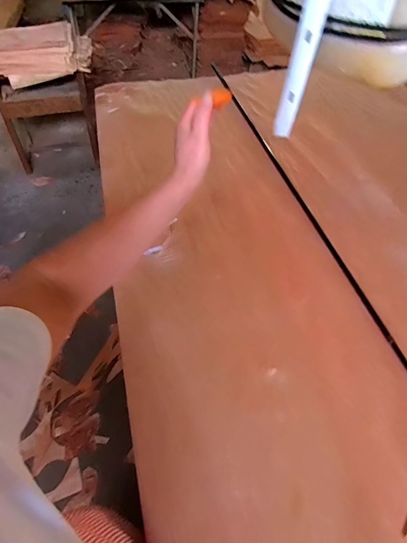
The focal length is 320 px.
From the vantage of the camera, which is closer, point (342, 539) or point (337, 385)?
point (342, 539)

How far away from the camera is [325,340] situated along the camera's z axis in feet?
2.505

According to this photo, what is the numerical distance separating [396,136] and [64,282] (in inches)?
58.12

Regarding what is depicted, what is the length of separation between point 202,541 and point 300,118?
129.9cm

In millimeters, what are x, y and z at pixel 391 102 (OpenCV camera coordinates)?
(838, -761, 1456)

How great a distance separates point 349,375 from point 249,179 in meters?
0.631

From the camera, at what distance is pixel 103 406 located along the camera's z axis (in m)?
1.372

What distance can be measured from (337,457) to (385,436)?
10.4 centimetres

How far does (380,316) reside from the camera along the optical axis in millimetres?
813

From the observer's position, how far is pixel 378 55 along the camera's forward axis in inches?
7.44

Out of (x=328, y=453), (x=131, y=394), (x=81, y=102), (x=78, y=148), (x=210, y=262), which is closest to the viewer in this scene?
(x=328, y=453)

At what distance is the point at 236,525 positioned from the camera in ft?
1.877

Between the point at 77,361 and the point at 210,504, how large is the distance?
105.3 centimetres

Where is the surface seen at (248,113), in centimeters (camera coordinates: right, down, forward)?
(19.1, -69.2, 136.7)

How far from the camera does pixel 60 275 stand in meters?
0.345

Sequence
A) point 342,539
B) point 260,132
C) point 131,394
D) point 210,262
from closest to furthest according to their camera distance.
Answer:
1. point 342,539
2. point 131,394
3. point 210,262
4. point 260,132

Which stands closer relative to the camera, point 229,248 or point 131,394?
point 131,394

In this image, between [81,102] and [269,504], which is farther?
[81,102]

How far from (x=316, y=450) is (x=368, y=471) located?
0.088m

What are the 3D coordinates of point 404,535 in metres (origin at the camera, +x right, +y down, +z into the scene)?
(0.316, 0.418, 0.570)

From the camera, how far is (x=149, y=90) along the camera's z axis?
4.896 ft

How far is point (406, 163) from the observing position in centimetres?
124.9

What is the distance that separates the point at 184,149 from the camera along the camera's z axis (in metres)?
0.379
